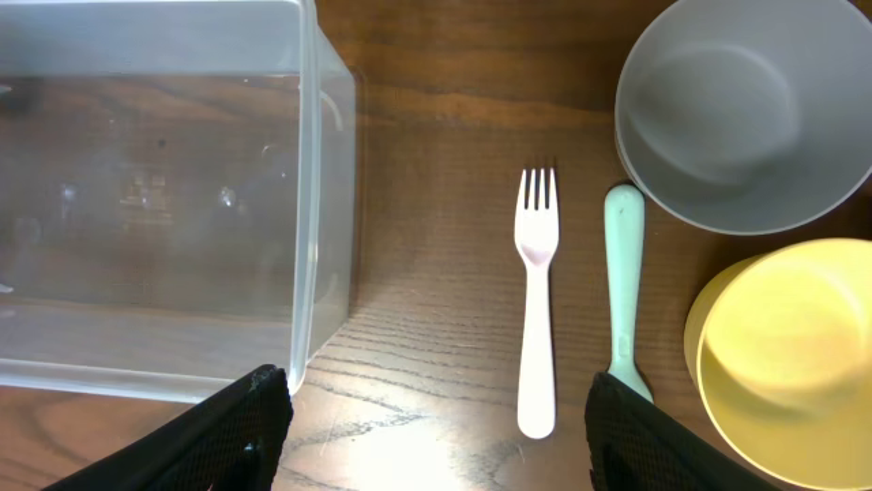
1. If a cover slid in from the right edge of the image, would the white fork @ [537, 220] be hidden before or after the yellow cup @ [780, 318]?
After.
2. Sweeping across the image from its right edge, which of the yellow cup @ [780, 318] or the white fork @ [537, 220] would the gripper draw level with first?
The yellow cup.
